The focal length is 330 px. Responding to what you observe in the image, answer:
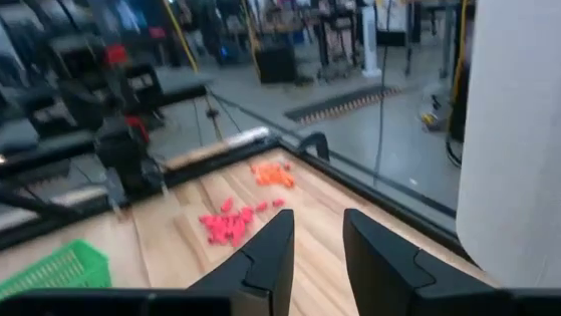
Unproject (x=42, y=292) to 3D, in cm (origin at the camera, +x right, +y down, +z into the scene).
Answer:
(-2.5, 1.4, 3.5)

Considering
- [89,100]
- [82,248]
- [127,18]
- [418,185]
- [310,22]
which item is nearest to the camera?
[89,100]

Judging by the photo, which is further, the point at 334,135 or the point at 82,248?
the point at 334,135

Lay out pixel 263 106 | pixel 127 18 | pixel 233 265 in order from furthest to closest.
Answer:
pixel 263 106
pixel 127 18
pixel 233 265

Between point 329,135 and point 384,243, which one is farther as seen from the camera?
point 329,135

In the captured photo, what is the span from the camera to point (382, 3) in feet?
14.715

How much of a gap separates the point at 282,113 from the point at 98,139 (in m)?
3.223

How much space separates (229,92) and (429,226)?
4743mm

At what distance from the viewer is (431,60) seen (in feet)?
15.211

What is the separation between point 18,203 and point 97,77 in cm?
33.4

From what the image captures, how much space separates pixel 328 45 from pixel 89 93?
16.020 feet

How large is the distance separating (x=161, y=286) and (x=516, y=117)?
48.6 cm

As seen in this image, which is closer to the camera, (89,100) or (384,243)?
(384,243)

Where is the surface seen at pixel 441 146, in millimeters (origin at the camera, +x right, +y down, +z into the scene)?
(1249, -85, 2476)

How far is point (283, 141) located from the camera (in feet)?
2.823

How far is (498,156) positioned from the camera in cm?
18.1

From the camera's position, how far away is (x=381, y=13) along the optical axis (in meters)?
4.525

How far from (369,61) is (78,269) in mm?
4808

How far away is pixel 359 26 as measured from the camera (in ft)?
15.718

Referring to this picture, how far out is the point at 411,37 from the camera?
14.576 ft

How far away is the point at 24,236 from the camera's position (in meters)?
0.656

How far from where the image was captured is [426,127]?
284.4 centimetres

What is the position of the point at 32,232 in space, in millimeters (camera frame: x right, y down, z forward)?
(-498, 150, 665)
